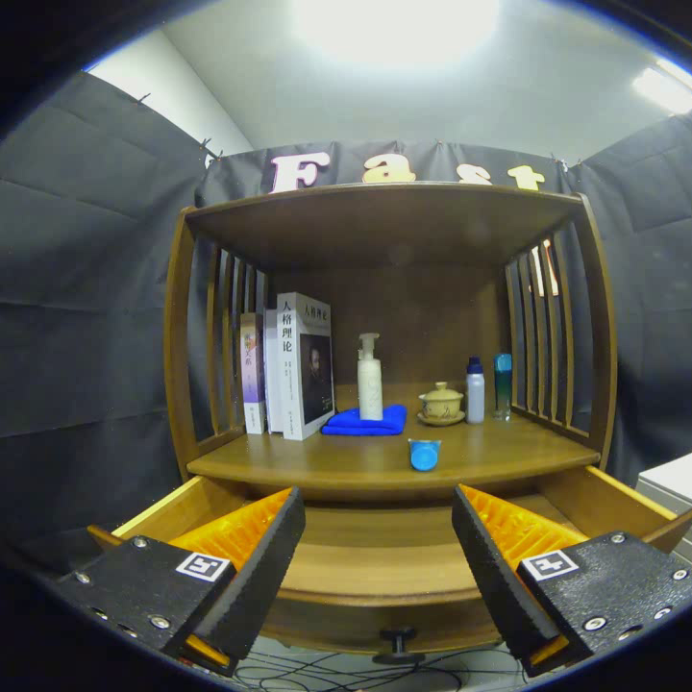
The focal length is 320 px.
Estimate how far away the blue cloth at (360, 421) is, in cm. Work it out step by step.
Physical size ≈ 14.2 cm
Edges: (326, 424), (406, 419)
Size in pixels = √((406 - 326)² + (424 - 419)²) = 80 px
Depth = focal length × physical size / size in pixels = 320 × 14.2 / 80 = 56.8 cm
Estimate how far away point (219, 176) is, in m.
1.047
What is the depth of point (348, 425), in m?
0.527
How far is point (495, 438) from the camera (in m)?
0.451
